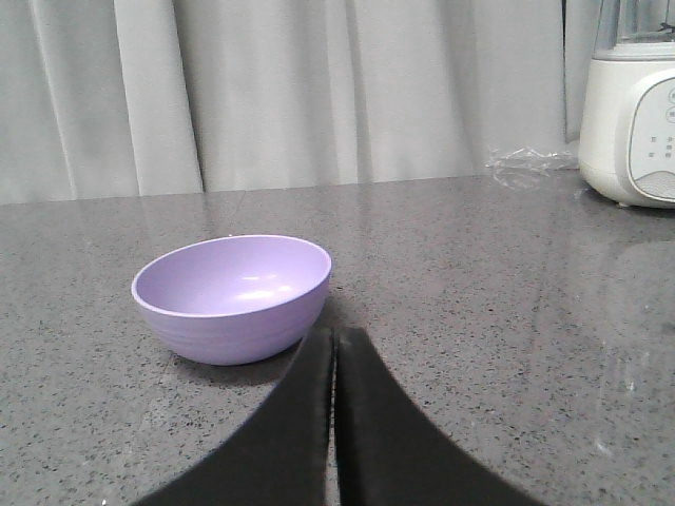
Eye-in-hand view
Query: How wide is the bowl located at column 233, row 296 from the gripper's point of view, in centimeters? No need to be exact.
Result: Maybe 12 centimeters.
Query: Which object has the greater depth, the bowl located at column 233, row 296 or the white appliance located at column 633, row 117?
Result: Farther: the white appliance
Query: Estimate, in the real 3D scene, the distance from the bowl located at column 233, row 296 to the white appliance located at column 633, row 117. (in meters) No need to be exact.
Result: Estimated: 0.45 meters.
